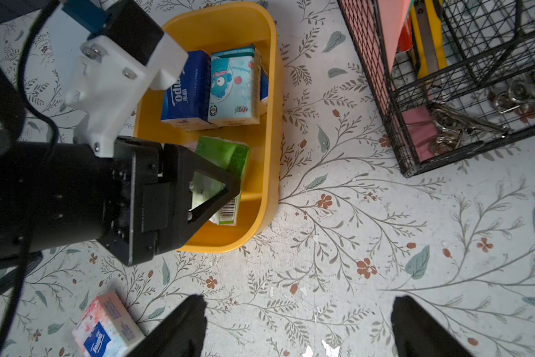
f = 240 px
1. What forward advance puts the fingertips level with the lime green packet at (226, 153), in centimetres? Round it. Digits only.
14
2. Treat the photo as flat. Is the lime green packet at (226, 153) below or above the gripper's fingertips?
above
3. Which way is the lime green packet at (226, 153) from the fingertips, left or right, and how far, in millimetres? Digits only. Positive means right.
-71
